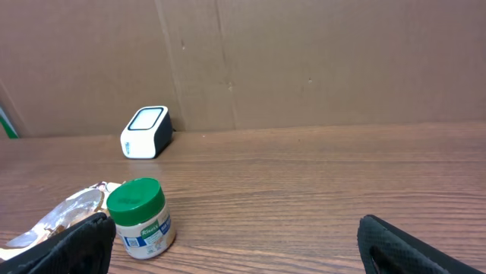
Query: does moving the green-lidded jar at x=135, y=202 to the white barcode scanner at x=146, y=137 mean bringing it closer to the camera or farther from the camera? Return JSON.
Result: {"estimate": "farther"}
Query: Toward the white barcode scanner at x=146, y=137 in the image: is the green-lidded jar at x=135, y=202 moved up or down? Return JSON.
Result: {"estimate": "up"}
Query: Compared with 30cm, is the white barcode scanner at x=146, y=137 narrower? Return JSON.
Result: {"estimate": true}
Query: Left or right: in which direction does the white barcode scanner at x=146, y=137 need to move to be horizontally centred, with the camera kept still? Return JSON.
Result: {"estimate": "right"}
